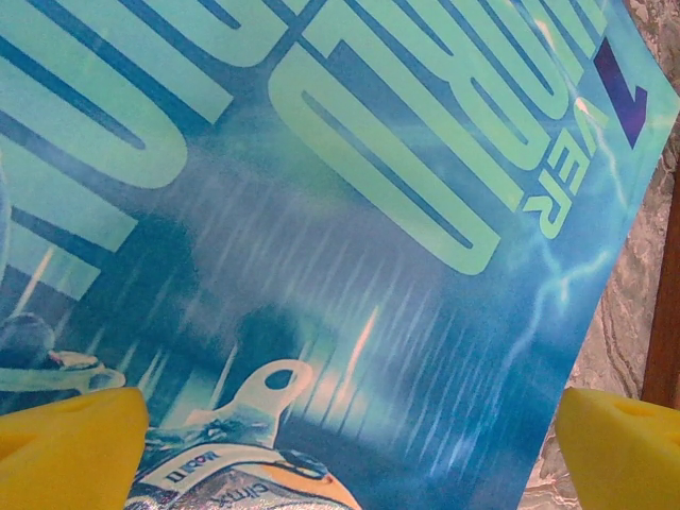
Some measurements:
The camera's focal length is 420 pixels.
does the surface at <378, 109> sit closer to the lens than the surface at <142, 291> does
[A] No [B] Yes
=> [A]
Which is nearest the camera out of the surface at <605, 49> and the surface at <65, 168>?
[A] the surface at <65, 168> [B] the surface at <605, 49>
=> [A]
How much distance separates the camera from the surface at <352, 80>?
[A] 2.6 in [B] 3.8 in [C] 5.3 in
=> [C]
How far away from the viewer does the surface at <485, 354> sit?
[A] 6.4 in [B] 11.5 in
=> [A]
